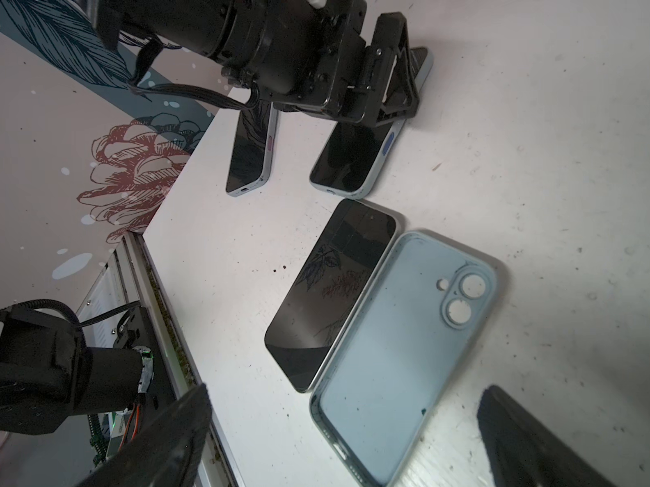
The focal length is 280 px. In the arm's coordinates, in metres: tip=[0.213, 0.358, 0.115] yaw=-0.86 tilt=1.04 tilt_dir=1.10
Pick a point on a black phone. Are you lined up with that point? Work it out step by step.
Black phone: pixel (315, 311)
Where the gripper would land if lowered straight down: (431, 392)
Gap right in the picture ≈ -0.087 m
Gap up in the picture ≈ 0.057 m
Picture right, in the arm's axes = (cos(yaw), sin(yaw)) = (cos(-0.86), sin(-0.86)) = (0.652, -0.758)
Picture up, in the arm's axes = (-sin(yaw), cos(yaw)) = (0.758, 0.652)
Move = gap right * picture right + gap up * picture up = -0.087 * (0.652, -0.758) + 0.057 * (0.758, 0.652) = (-0.014, 0.103) m
Target = tip + move = (0.213, 0.358) + (-0.014, 0.103) = (0.199, 0.461) m
Distance to move = sqrt((-0.014)^2 + 0.103^2) = 0.104 m
Lined up (within 0.02 m)? 0.104 >= 0.02, so no
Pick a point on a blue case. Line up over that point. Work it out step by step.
Blue case: pixel (402, 347)
Where the gripper would land if lowered straight down: (431, 392)
Gap right in the picture ≈ -0.015 m
Gap up in the picture ≈ 0.025 m
Picture right, in the arm's axes = (cos(yaw), sin(yaw)) = (cos(-0.86), sin(-0.86)) = (0.652, -0.758)
Picture up, in the arm's axes = (-sin(yaw), cos(yaw)) = (0.758, 0.652)
Move = gap right * picture right + gap up * picture up = -0.015 * (0.652, -0.758) + 0.025 * (0.758, 0.652) = (0.009, 0.028) m
Target = tip + move = (0.213, 0.358) + (0.009, 0.028) = (0.222, 0.386) m
Distance to move = sqrt(0.009^2 + 0.028^2) = 0.029 m
Already lined up (within 0.02 m)? 0.029 >= 0.02, so no
